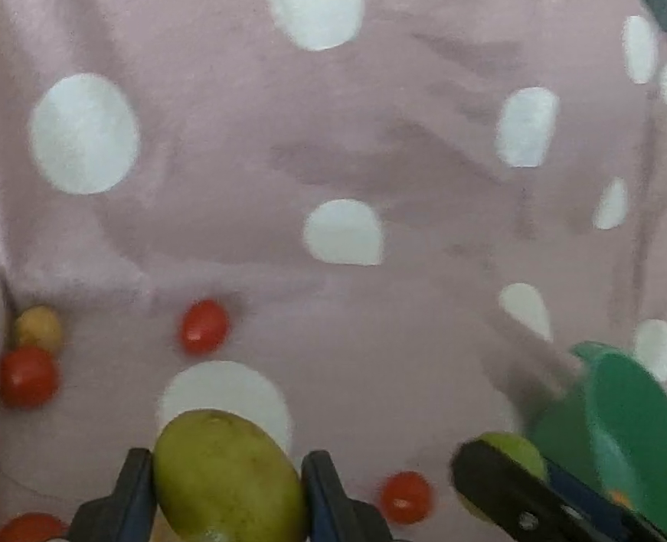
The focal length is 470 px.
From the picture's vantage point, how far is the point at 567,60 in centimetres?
32.3

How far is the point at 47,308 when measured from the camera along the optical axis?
0.643ft

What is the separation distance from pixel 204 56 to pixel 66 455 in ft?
0.76

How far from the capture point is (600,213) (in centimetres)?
46.6

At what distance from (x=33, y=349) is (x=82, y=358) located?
3.3 cm

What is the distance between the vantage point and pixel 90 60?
0.23 metres

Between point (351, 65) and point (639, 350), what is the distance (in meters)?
0.43

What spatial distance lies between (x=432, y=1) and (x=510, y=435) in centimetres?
26.0

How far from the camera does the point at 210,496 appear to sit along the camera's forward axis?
92 millimetres

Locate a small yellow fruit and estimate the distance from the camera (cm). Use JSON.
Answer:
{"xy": [38, 326], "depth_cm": 18.7}

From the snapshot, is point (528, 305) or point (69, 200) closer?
point (69, 200)

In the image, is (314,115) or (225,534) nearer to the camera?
(225,534)

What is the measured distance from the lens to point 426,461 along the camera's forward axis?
25.3cm

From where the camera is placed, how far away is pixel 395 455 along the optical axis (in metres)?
0.25

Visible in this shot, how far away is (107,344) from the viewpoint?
0.721ft

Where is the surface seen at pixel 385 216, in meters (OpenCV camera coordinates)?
(0.042, -0.043, 0.368)

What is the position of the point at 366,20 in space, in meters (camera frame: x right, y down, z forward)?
(0.028, -0.157, 0.266)

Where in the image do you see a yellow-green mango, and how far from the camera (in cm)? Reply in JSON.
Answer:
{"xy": [229, 492], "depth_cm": 9.2}

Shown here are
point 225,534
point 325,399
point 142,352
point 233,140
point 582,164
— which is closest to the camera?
point 225,534
